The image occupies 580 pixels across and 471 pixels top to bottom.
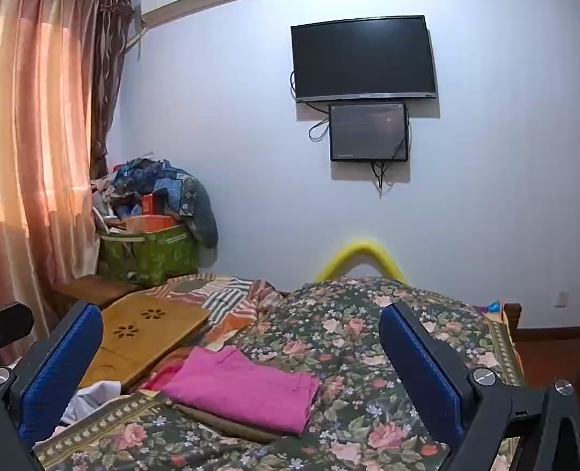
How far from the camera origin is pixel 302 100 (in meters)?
1.614

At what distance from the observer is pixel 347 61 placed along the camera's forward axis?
1.489 meters

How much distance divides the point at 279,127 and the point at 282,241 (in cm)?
63.7

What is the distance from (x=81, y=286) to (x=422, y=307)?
137.0cm

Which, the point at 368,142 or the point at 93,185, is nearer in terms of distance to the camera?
the point at 368,142

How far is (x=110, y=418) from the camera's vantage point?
0.425 metres

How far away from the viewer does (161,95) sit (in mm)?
1957

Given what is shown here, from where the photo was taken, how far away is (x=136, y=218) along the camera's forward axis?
165.8 cm

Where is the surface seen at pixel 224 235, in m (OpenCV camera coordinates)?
(-0.400, -0.001, 2.001)

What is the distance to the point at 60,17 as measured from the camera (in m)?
1.410

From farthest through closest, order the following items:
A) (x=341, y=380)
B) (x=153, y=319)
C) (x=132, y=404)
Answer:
(x=153, y=319), (x=341, y=380), (x=132, y=404)

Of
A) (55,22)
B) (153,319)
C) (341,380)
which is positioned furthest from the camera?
(55,22)

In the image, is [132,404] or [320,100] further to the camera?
[320,100]

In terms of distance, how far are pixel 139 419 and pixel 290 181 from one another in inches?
59.41

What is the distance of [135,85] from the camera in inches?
79.13

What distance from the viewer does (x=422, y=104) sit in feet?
4.897

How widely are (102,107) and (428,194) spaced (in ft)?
6.903

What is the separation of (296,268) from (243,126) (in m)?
0.866

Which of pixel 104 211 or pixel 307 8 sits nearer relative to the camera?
pixel 307 8

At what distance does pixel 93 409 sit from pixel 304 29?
5.958 feet

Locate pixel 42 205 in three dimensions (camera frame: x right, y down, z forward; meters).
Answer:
(-1.335, -0.146, 1.434)

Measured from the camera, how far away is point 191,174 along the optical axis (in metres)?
1.987

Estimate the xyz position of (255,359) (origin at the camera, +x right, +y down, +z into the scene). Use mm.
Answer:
(-75, 299, 761)
